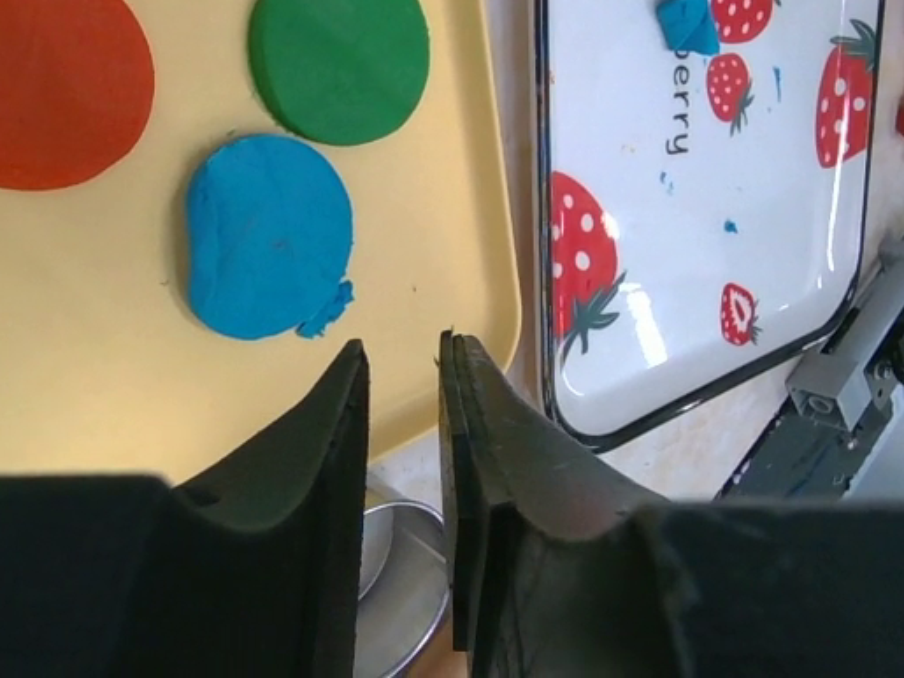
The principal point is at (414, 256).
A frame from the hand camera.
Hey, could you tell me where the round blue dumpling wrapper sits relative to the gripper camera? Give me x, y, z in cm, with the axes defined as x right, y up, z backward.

-4.5, 1.1, -23.5

